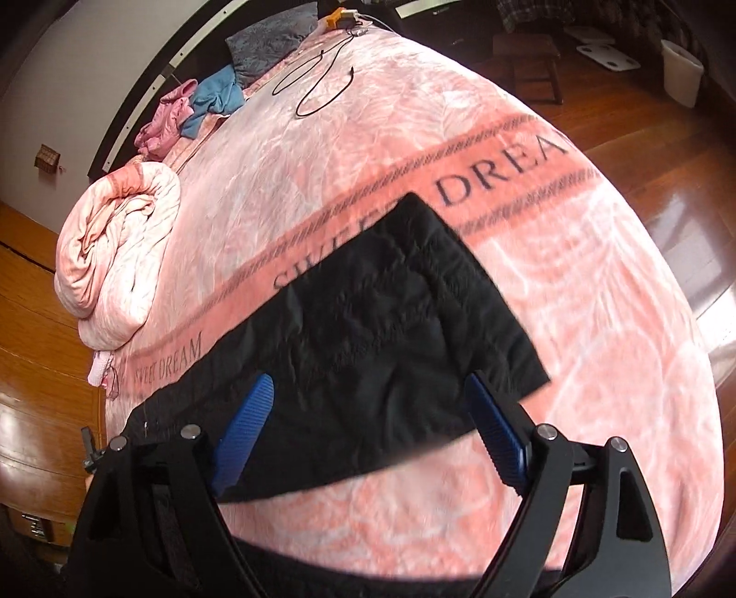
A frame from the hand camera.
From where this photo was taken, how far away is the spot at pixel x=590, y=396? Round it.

approximately 0.15 m

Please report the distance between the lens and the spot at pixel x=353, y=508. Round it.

approximately 0.20 m

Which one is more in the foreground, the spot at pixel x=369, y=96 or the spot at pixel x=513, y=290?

the spot at pixel x=513, y=290

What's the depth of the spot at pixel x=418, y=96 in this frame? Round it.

approximately 0.34 m

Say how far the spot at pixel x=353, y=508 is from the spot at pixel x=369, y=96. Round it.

approximately 0.57 m

